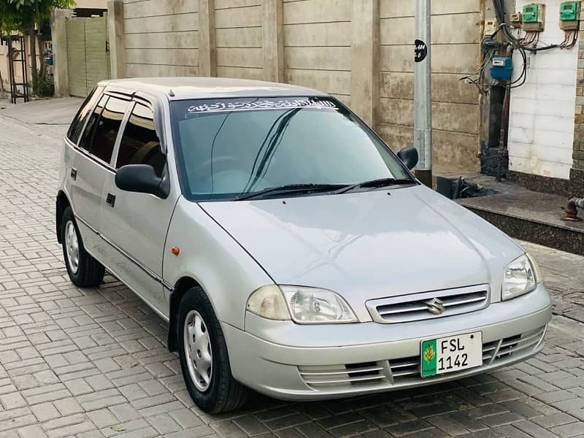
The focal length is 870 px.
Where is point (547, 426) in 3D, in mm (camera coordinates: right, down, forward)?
(1295, 1051, 4422)

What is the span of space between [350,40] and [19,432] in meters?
10.3

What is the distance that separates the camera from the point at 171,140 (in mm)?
5250

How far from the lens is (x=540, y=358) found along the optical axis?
5.41 m

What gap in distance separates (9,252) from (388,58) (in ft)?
22.3

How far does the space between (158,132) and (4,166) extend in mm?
9463

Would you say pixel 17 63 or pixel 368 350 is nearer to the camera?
pixel 368 350

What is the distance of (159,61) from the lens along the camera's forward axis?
21.4 meters

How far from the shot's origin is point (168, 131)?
5297 millimetres

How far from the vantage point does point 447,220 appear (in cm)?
491

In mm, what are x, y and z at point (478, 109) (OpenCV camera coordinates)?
(2362, -1382, 11062)

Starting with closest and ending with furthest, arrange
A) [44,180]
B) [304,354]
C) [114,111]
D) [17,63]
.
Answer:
[304,354] → [114,111] → [44,180] → [17,63]

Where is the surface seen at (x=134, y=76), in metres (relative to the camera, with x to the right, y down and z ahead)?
(-4.16, -3.78, 23.12)

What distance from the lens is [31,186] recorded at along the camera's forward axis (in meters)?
12.0

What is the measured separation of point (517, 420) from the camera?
448 centimetres

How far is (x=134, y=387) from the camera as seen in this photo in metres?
4.98

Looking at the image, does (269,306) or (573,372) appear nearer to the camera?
(269,306)

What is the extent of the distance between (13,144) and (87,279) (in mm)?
11203

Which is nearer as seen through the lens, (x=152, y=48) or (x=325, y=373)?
(x=325, y=373)

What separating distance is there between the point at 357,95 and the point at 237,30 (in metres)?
4.86

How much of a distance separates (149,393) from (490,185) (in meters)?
6.20

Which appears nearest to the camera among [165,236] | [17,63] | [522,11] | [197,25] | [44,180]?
[165,236]

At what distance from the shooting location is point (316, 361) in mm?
3973
